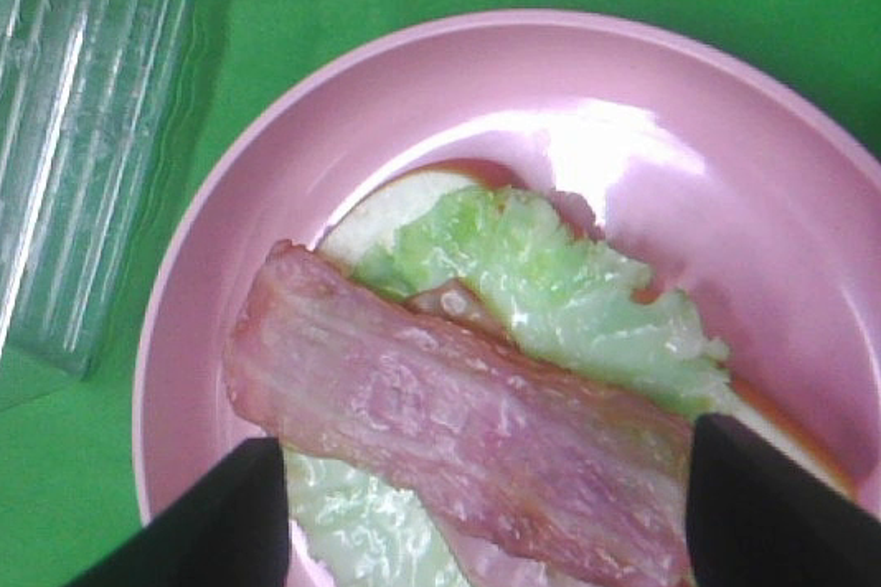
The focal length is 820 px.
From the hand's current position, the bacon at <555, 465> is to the right.
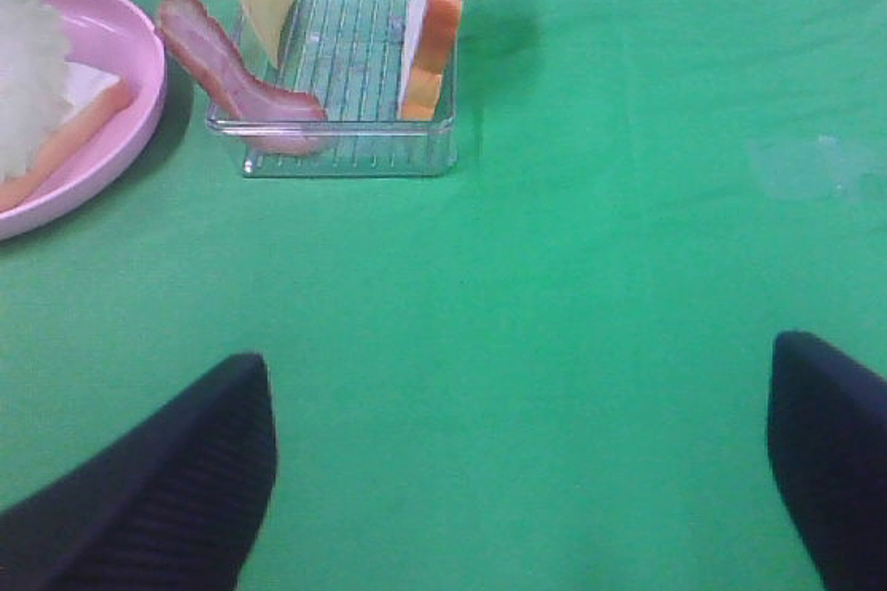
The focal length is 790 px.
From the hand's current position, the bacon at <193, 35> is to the left.
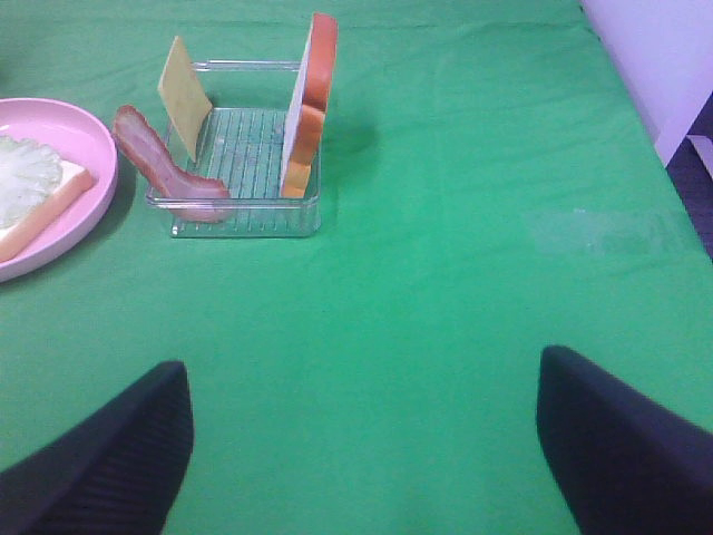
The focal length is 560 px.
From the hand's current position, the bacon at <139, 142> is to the left.
